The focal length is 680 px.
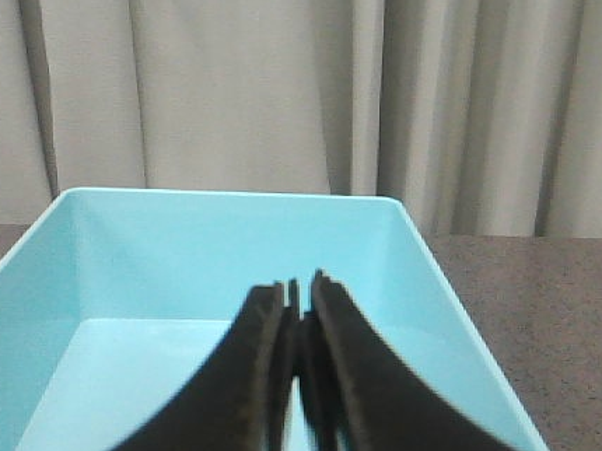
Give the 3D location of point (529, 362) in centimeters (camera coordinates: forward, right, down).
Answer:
(50.3, 16.3, 9.6)

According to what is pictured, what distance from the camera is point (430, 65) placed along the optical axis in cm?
68.4

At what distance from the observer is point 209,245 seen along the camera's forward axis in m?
0.503

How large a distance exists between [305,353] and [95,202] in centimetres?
39.8

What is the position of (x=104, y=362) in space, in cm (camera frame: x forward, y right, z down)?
(46.8, -13.1, 9.0)

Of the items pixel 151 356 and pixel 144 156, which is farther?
pixel 144 156

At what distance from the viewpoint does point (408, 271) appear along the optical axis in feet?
1.453

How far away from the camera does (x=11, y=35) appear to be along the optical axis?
618 millimetres

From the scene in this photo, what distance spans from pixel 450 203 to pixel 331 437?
69.3 cm

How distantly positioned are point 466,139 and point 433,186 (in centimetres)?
6.5

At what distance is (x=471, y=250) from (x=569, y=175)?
15.4cm

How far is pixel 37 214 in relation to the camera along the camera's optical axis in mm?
689

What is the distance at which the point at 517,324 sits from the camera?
55.6 centimetres

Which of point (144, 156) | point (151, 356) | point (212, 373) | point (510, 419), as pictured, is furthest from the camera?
point (144, 156)

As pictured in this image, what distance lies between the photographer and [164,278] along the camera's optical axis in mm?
510

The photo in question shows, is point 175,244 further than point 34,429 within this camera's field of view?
Yes

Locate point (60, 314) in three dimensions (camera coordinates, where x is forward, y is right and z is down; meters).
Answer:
(0.465, -0.160, 0.059)

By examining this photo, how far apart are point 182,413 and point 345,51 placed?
0.637 metres

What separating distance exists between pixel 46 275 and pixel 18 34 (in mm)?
300

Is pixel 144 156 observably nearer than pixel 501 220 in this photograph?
Yes

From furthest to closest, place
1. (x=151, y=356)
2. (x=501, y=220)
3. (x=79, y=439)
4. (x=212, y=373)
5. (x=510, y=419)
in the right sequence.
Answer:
(x=501, y=220) > (x=151, y=356) > (x=79, y=439) > (x=510, y=419) > (x=212, y=373)

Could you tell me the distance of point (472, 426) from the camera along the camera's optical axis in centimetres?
7.6

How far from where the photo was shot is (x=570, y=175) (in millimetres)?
749
